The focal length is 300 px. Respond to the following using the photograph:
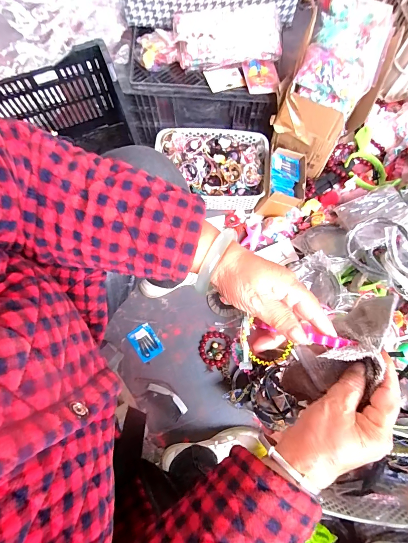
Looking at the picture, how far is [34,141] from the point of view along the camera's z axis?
0.281 meters

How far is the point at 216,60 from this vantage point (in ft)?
2.405

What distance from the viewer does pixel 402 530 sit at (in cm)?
59.7

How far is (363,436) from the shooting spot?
0.227 m

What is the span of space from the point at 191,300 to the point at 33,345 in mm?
601

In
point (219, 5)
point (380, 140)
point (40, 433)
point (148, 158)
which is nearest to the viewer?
point (40, 433)

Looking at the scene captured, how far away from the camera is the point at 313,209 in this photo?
0.838 m

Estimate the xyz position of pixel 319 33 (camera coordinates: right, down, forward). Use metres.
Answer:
(0.253, -0.514, 0.685)

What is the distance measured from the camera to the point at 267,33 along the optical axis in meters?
0.704

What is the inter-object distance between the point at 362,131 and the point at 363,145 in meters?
0.039

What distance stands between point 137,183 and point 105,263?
3.29 inches

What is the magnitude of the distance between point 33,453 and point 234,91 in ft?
2.659

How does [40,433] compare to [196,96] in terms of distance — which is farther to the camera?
[196,96]

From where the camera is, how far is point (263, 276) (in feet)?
0.894

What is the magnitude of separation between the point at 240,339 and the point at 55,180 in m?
0.561

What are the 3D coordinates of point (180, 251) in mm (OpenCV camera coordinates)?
(-21, -17, 280)

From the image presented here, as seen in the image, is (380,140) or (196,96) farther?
(380,140)

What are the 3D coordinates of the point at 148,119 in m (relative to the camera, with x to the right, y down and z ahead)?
(-0.152, -0.414, 0.858)

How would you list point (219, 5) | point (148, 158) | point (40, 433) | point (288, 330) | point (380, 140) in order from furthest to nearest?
point (380, 140)
point (219, 5)
point (148, 158)
point (288, 330)
point (40, 433)

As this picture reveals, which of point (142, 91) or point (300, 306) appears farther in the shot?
point (142, 91)

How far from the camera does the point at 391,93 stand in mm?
953

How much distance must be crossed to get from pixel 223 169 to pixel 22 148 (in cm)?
58.7

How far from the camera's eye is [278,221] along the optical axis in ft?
2.691
